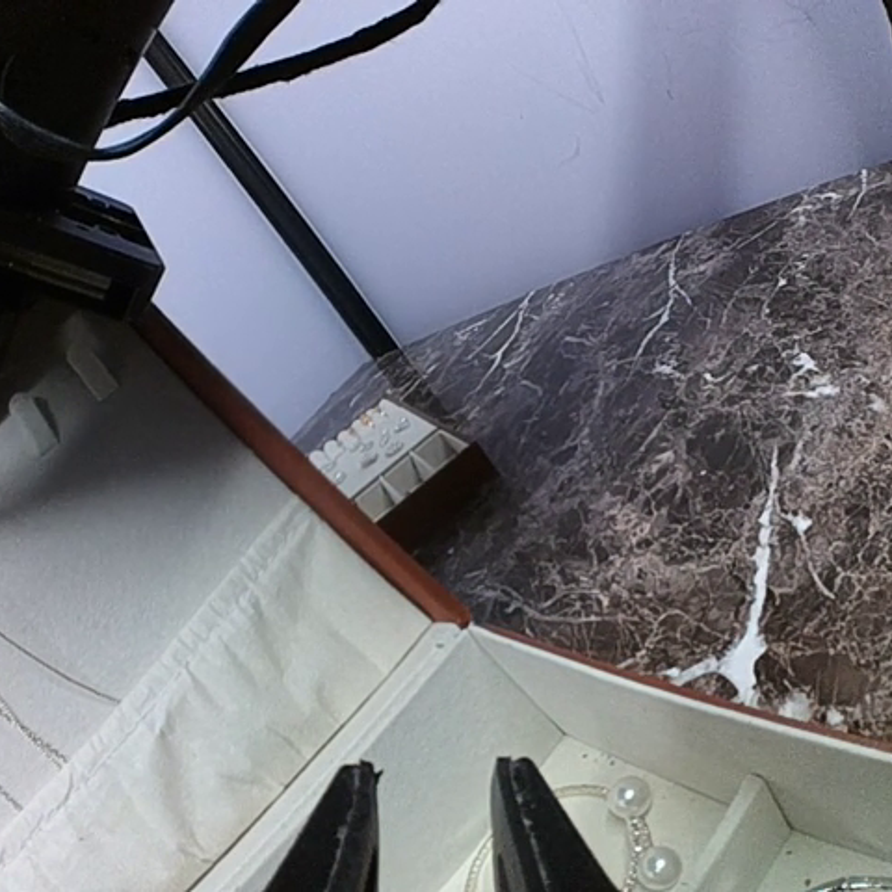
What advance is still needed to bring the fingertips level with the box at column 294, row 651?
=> 69 millimeters more.
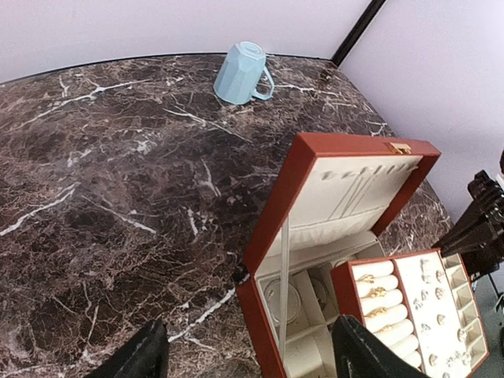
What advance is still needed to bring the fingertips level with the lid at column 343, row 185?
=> 181 millimeters more.
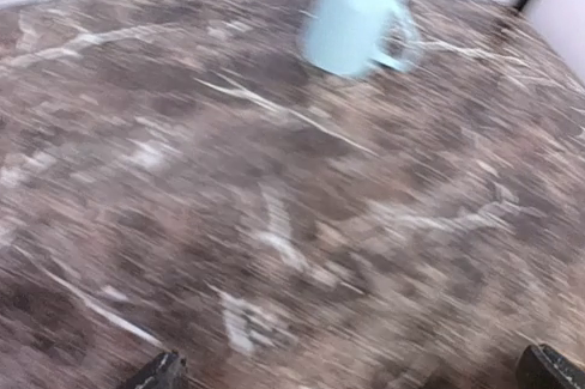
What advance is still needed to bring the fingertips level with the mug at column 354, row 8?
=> 327 millimeters more.
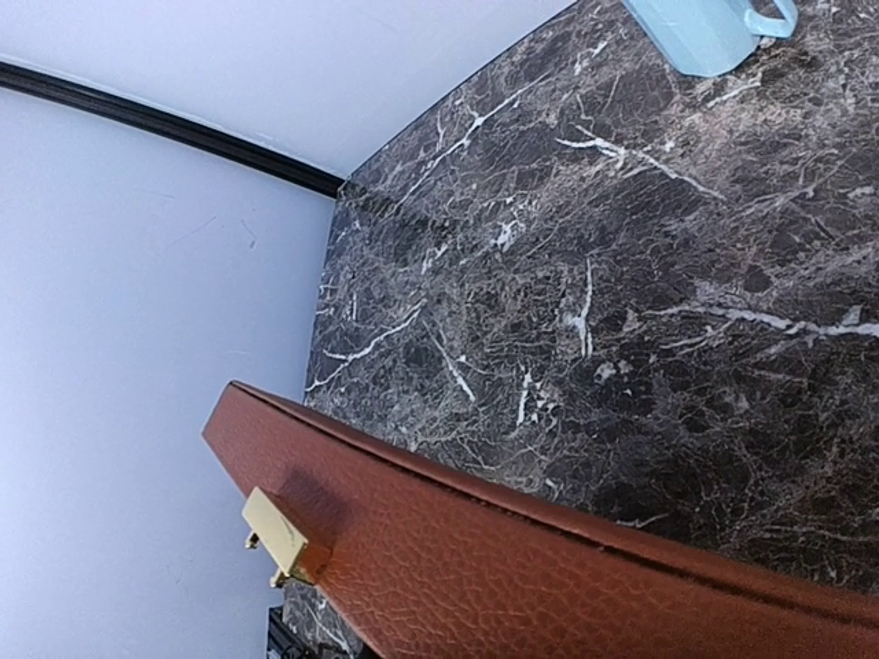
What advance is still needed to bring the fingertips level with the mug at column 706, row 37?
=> 219 millimeters more.
